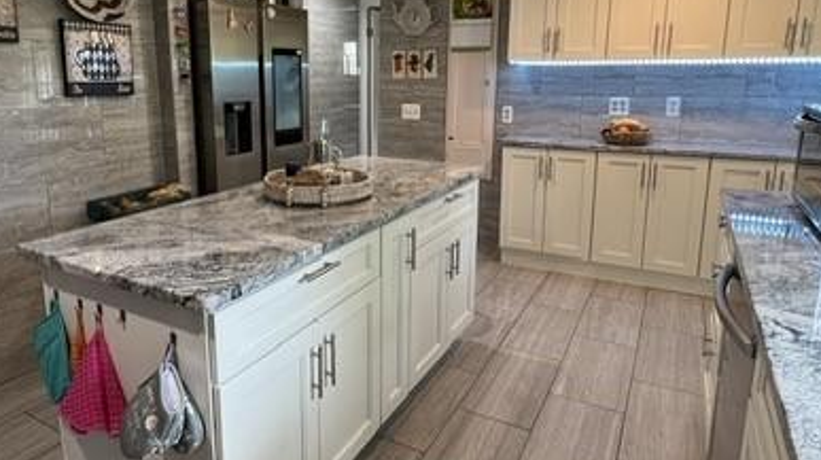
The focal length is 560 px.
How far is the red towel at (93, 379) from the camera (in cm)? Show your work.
Endpoints: (103, 326), (65, 426)
Actual size ≈ 27.9 cm
Size in pixels = sqrt((103 - 65)^2 + (426 - 326)^2) = 107 px
Distance = focal length * actual size / size in pixels = 560 * 27.9 / 107 = 146.0 cm
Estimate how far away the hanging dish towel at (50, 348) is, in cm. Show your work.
Endpoints: (45, 308), (63, 399)
Actual size ≈ 25.6 cm
Size in pixels = sqrt((63 - 45)^2 + (399 - 308)^2) = 93 px
Distance = focal length * actual size / size in pixels = 560 * 25.6 / 93 = 154.2 cm
